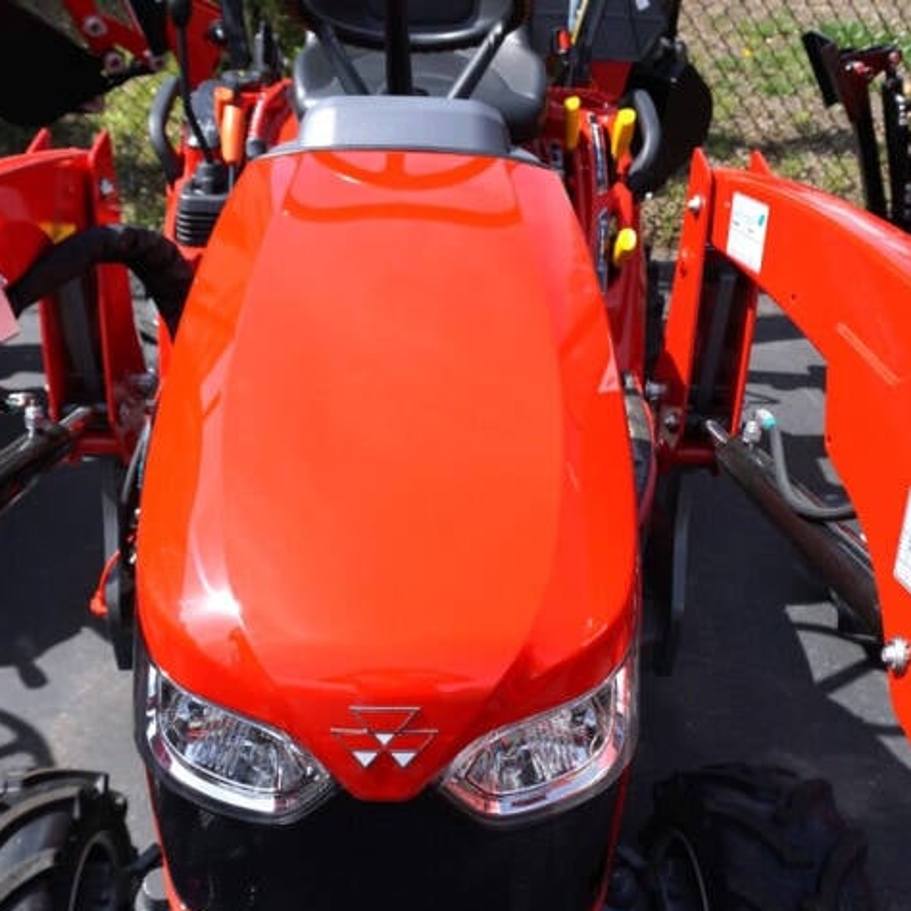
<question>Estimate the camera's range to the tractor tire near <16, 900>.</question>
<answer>2.18 meters</answer>
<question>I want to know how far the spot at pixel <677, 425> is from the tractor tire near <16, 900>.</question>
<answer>1.58 meters</answer>
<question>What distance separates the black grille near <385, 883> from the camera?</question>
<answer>1.93 meters</answer>
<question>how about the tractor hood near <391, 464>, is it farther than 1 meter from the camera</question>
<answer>yes</answer>
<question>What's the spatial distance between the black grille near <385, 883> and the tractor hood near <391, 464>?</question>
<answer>0.47 meters</answer>
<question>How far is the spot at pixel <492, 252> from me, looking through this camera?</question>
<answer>2.28 meters</answer>
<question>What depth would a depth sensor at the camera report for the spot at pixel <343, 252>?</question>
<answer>2.26 meters</answer>
